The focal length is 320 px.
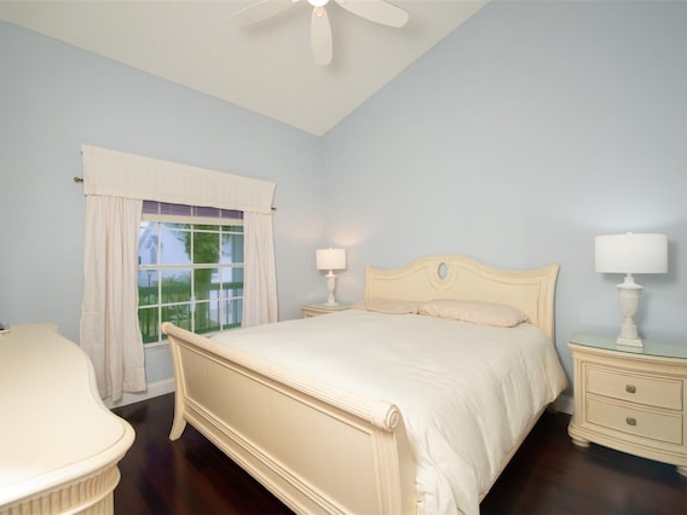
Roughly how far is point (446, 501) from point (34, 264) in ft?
9.94

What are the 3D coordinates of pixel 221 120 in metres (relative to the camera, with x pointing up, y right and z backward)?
(1.43, -1.27, -3.36)

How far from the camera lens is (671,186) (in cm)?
199

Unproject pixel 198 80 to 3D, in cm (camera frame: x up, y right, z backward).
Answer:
(169, -137, -307)

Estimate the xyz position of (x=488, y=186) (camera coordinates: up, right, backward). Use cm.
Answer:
(64, 131, -281)

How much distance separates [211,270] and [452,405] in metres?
2.87

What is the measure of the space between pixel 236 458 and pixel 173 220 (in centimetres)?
224

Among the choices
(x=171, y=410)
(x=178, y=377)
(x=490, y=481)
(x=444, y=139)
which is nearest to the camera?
(x=490, y=481)

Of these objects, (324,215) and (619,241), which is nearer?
(619,241)

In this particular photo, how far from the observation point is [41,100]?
2424mm

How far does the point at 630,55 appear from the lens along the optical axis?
6.99 feet

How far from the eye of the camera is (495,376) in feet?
4.86

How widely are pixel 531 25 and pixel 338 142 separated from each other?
2.31m

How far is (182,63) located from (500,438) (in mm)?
3601

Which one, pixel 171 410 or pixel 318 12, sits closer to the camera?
pixel 318 12

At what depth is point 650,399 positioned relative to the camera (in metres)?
1.74

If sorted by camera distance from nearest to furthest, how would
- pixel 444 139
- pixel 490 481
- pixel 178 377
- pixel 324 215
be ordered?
pixel 490 481
pixel 178 377
pixel 444 139
pixel 324 215

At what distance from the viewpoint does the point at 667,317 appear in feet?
6.58

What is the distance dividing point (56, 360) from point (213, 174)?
88.4 inches

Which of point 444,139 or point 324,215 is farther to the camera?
point 324,215

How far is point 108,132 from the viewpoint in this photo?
269cm

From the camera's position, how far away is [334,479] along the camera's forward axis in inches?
46.2

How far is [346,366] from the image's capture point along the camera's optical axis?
144 centimetres
